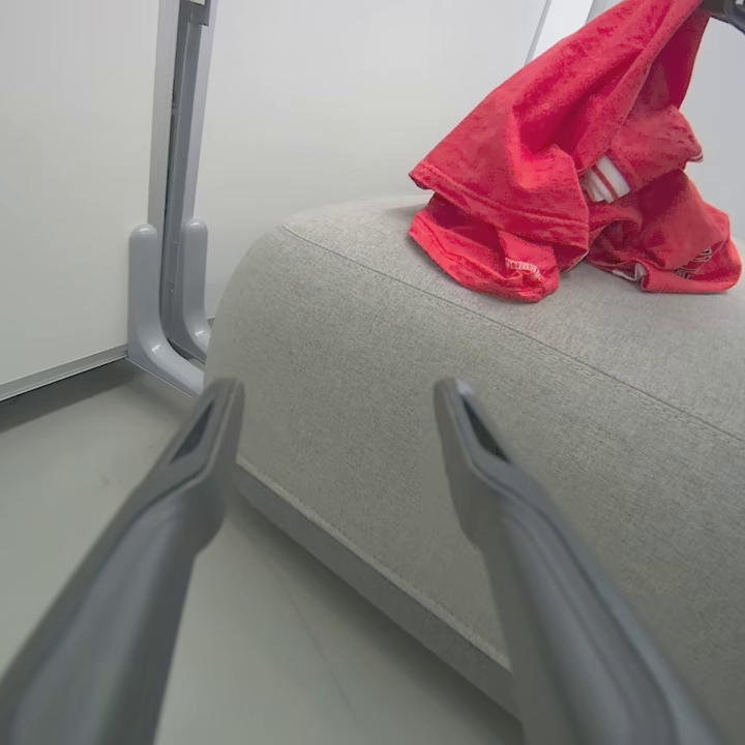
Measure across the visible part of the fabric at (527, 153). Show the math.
Physical span ≈ 19.2 cm
Edges: (425, 158), (699, 145)
Apparent span = sqrt((699 - 425)^2 + (158 - 145)^2) = 274 px
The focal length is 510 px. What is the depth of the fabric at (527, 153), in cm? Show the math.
Distance = focal length * physical span / apparent span = 510 * 19.2 / 274 = 35.7 cm
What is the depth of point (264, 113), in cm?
68.8
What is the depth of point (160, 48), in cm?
52.9
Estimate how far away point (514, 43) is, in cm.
121.4
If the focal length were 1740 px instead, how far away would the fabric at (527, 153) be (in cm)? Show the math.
Distance = focal length * physical span / apparent span = 1740 * 19.2 / 274 = 121.9 cm
